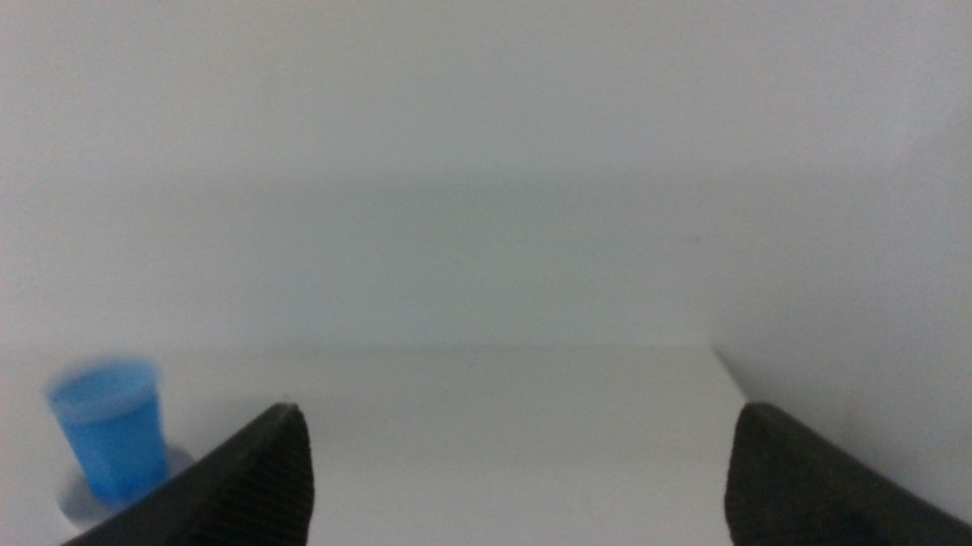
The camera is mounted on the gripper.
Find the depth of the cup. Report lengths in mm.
472 mm, roughly.
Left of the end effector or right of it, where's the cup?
From what I can see, left.
